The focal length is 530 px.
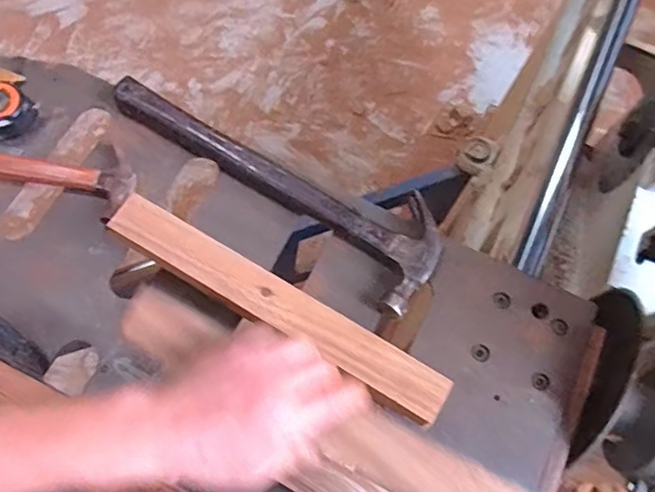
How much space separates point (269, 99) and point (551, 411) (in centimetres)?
132.1

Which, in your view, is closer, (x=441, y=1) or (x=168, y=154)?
(x=168, y=154)

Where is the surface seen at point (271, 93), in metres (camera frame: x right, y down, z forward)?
(-0.175, -0.458, 1.649)

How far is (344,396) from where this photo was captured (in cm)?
35.6

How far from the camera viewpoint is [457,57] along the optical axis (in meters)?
1.769

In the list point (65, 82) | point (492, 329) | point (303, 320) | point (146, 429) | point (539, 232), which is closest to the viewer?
point (146, 429)

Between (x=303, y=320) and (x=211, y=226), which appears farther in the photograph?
(x=211, y=226)

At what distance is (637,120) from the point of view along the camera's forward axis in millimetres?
812

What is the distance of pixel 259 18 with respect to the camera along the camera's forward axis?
174.2 centimetres

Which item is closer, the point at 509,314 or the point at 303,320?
the point at 303,320

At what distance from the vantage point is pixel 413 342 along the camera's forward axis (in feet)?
1.828

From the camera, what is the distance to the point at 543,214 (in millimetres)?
723

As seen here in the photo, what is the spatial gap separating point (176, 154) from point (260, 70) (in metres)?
1.154

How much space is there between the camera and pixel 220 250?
47.3 centimetres

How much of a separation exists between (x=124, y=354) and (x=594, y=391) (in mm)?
472

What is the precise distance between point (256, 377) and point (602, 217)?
1.100 metres

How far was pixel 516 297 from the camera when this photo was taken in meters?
0.587

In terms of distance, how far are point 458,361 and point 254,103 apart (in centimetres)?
125.6

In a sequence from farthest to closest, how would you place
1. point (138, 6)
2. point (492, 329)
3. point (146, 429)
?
point (138, 6) → point (492, 329) → point (146, 429)

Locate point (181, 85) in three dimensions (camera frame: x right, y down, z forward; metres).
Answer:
(-0.447, -0.482, 1.619)

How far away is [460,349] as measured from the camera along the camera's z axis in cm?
55.9

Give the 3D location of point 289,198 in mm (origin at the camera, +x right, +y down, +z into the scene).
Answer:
(-43, -50, 575)

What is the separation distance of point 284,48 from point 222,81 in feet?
0.736
